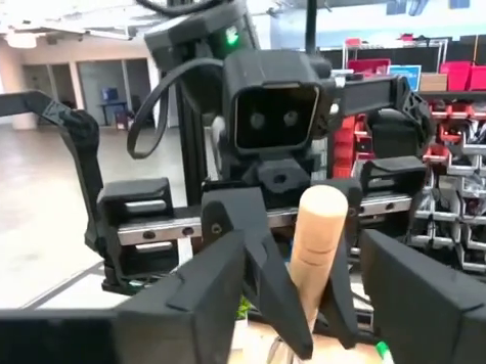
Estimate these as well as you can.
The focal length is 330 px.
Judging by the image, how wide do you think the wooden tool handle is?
1.5 cm

